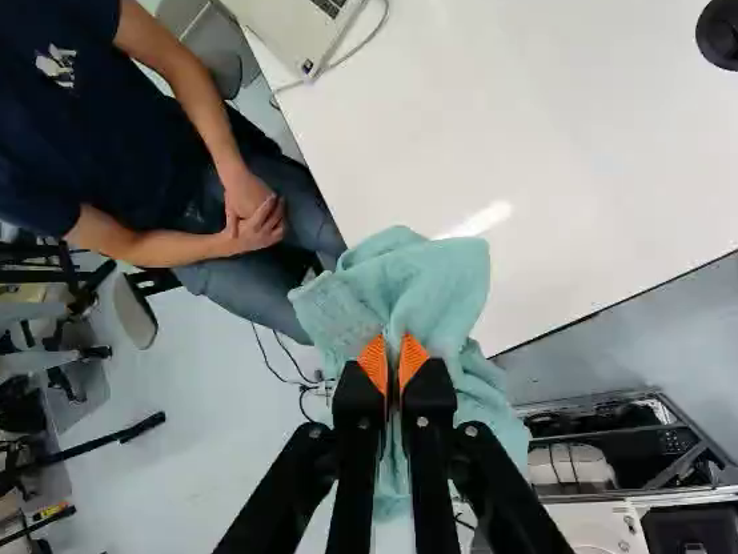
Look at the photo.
(1) From the camera, how far is the surface at (x=256, y=466)?
Solution: 169cm.
(2) dist the surface at (x=256, y=466) to the laptop at (x=301, y=8)?
Solution: 192cm.
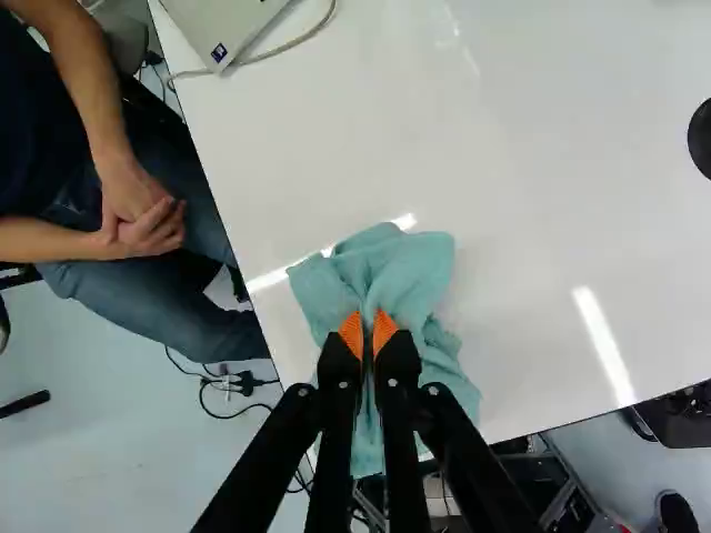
(3) From the camera, how far is the green towel at (x=384, y=267)?
Solution: 18cm.
(4) dist the white table at (x=533, y=143) to the surface at (x=108, y=36)?
Solution: 73cm.
